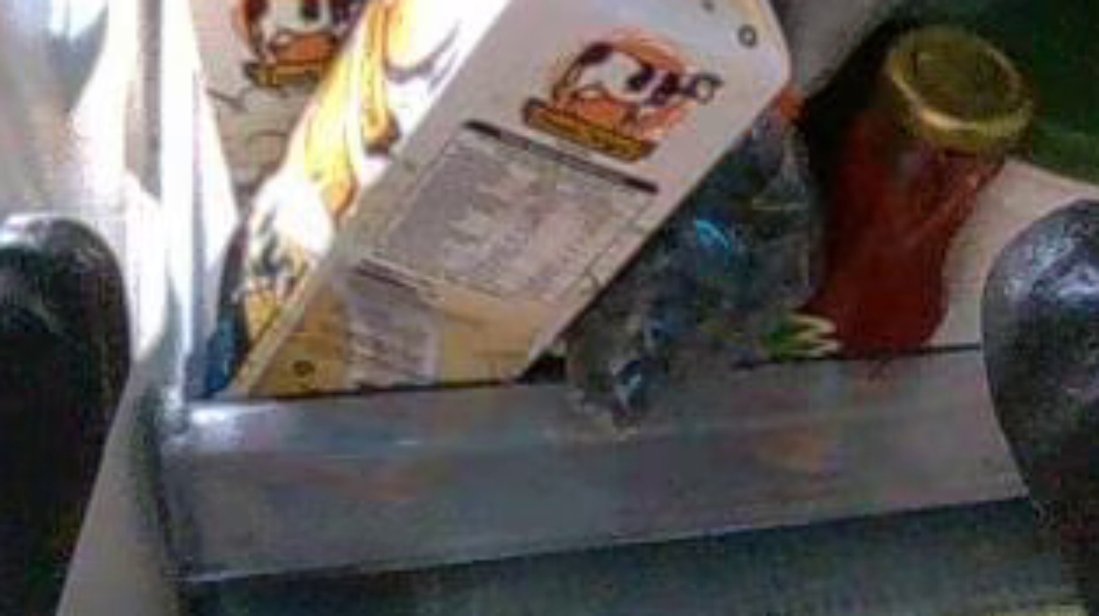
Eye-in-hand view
### Work out how far the carton is from the camera's viewpoint.
32.0cm

### Could you tell me the width of the small gold-lidded jar?
3.9cm

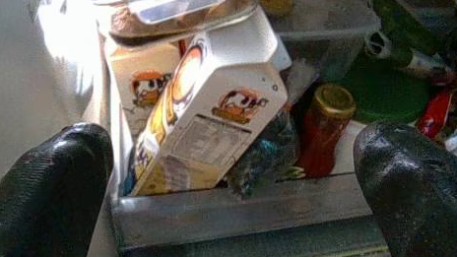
### Work out how far the tilted milk carton is from the camera's viewpoint.
31.1cm

### Could you tell me the width of the red-capped jar?
3.7cm

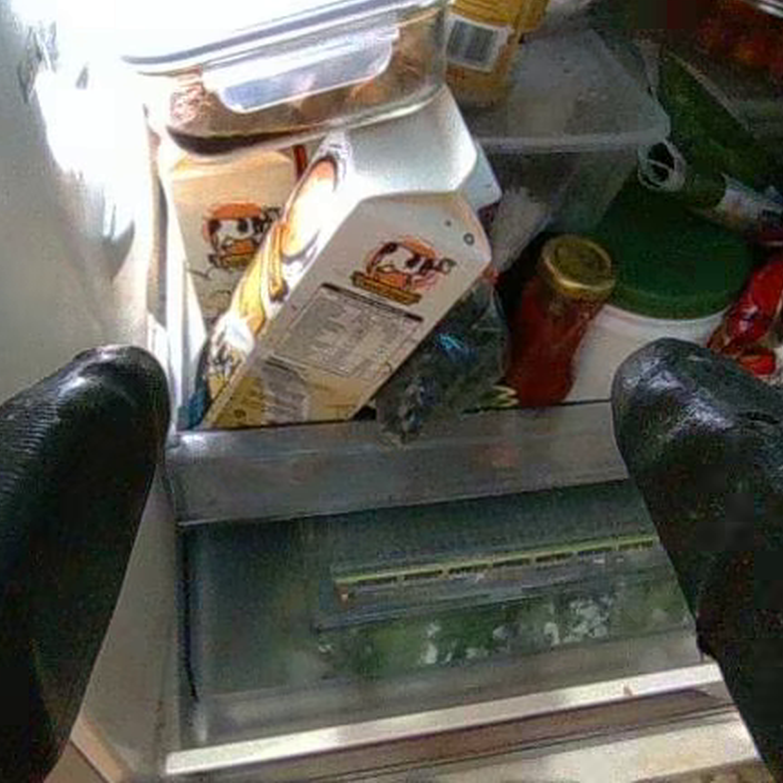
### Work out how far the small red-lidded jar is from the camera's viewpoint.
36.4cm

### Could you tell me the width of the small red-lidded jar?
3.8cm

